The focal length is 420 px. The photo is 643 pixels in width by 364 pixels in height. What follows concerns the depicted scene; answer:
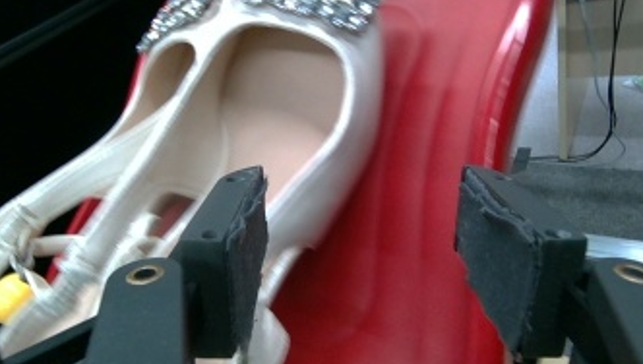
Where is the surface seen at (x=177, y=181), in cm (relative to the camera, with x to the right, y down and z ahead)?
(-6.6, -0.1, 19.4)

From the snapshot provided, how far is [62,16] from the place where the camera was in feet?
3.342

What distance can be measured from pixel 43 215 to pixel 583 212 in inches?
59.13

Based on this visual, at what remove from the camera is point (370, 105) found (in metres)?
0.166

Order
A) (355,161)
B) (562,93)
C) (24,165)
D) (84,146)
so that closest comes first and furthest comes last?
(355,161)
(24,165)
(84,146)
(562,93)

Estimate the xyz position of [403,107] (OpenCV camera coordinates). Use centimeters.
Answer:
(3.7, -3.4, 19.0)

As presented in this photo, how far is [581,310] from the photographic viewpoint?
0.067 meters

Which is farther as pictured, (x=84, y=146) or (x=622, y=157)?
(x=622, y=157)

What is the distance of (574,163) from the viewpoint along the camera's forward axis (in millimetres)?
1504

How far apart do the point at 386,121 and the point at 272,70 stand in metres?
0.056

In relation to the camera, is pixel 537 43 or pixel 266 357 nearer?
pixel 266 357

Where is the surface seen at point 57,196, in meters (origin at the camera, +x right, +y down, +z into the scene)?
(-0.130, 0.007, 0.208)

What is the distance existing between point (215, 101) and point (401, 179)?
9.1 centimetres

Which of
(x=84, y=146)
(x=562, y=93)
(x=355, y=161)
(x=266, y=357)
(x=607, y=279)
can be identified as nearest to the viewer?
(x=607, y=279)

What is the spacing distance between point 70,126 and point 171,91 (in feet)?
3.356

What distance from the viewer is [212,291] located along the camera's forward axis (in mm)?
72

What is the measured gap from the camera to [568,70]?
1.335 meters

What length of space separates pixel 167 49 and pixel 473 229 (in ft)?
0.603

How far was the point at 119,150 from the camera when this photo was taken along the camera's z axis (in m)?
0.212

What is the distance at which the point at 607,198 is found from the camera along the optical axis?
4.410ft

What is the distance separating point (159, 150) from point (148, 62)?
65 millimetres

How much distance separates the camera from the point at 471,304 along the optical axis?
0.148m

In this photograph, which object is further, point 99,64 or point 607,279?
point 99,64
